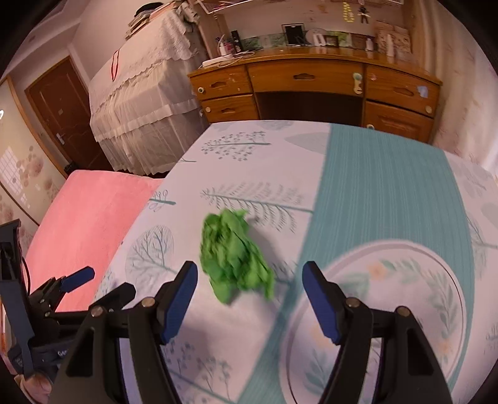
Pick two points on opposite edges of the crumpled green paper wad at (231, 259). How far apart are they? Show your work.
Actual size ≈ 4.9 cm
Opposite edges: (204, 272), (258, 248)
Size in the image = sqrt((258 - 204)^2 + (272 - 248)^2) = 59 px
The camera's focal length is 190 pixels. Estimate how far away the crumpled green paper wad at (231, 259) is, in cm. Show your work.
Distance from the camera = focal length * actual size / size in the image = 190 * 4.9 / 59 = 15.8 cm
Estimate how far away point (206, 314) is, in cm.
16.0
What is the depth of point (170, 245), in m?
0.217
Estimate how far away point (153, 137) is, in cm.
111.8
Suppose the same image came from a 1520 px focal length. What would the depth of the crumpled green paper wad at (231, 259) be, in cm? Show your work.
Distance from the camera = focal length * actual size / size in the image = 1520 * 4.9 / 59 = 126.2 cm
